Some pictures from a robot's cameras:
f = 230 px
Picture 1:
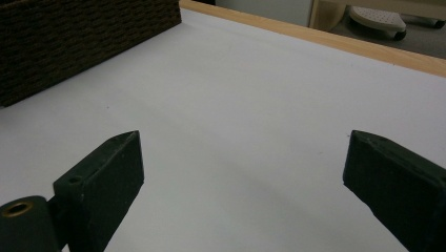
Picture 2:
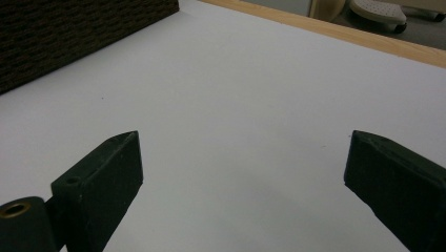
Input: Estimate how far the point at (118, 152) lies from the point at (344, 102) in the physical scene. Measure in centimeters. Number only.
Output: 27.7
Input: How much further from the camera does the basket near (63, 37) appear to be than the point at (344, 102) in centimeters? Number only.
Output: 7.6
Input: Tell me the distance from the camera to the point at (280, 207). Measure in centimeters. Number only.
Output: 19.8
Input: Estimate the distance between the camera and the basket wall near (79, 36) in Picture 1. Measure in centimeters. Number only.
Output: 37.4
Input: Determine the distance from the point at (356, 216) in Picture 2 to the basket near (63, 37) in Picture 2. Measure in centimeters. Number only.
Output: 45.2
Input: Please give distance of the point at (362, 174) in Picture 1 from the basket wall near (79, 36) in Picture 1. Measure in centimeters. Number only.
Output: 44.1
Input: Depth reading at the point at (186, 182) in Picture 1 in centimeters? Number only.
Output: 23.4
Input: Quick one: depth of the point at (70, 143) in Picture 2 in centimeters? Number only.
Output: 26.3
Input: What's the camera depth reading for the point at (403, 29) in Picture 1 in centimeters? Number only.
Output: 138.8
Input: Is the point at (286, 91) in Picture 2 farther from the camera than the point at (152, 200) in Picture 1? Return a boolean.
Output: true
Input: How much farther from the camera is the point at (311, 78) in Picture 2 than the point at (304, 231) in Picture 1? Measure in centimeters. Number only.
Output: 12.0
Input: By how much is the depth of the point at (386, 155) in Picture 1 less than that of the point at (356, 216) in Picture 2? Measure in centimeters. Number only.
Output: 11.3
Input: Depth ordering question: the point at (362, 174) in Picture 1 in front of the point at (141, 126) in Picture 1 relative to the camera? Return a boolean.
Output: true
